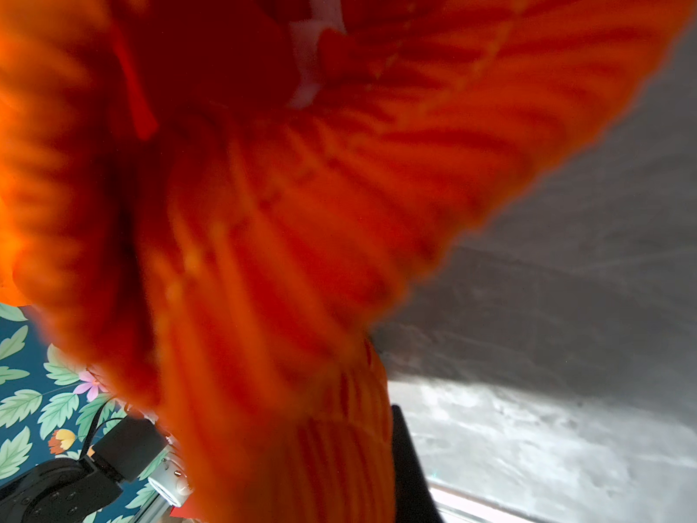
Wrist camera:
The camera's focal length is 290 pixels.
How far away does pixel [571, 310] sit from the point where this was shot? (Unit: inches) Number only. 2.5
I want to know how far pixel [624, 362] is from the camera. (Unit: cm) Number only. 6.3
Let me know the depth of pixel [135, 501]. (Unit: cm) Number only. 65.3
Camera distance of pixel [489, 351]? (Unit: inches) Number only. 3.2
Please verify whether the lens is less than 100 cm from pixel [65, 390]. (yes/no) yes
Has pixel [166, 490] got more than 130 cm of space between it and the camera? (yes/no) no
